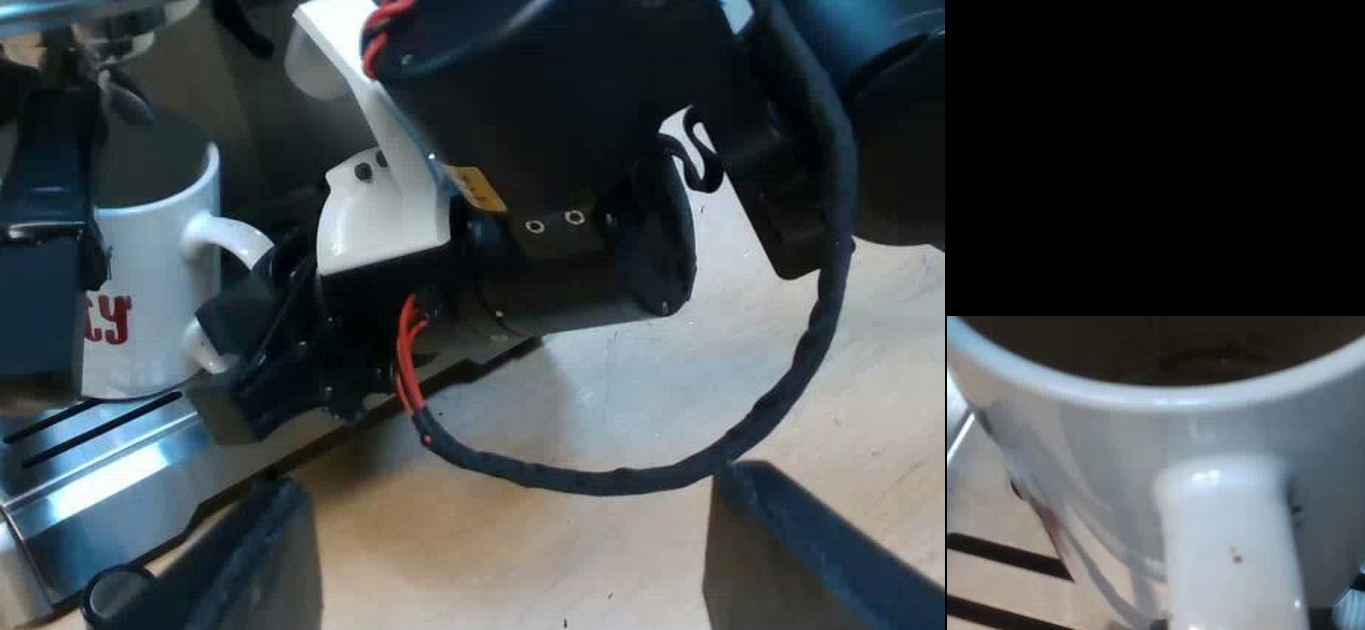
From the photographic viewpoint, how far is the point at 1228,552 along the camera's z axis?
8.6 centimetres

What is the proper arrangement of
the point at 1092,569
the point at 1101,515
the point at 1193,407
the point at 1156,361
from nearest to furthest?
the point at 1193,407
the point at 1101,515
the point at 1092,569
the point at 1156,361

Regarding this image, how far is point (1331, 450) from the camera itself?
0.10 metres

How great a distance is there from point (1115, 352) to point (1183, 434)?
8.1cm

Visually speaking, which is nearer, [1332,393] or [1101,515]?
[1332,393]

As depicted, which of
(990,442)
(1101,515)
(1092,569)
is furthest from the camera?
(990,442)

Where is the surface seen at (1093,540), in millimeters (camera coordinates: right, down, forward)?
(-10, 11, 122)

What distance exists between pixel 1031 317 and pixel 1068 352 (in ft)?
0.05

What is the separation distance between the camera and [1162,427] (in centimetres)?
8.7

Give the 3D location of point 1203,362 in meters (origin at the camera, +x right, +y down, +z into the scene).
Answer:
(0.011, -0.026, 0.177)

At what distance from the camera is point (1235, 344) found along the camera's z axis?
17.5 centimetres

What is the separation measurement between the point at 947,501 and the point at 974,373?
0.11 meters

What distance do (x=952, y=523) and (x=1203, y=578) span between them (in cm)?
12.5

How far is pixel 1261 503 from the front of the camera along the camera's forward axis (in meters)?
0.09

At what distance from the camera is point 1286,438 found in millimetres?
90

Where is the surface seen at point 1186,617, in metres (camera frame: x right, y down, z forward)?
(0.003, 0.016, 0.083)

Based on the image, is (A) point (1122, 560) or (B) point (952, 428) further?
(B) point (952, 428)

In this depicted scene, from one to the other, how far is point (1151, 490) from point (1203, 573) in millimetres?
17

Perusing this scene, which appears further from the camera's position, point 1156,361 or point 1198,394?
point 1156,361

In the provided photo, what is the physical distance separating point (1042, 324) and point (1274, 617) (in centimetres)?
8.4

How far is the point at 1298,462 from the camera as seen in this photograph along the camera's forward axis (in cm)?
9.6

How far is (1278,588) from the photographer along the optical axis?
84mm

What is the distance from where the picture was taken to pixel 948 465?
0.681 ft
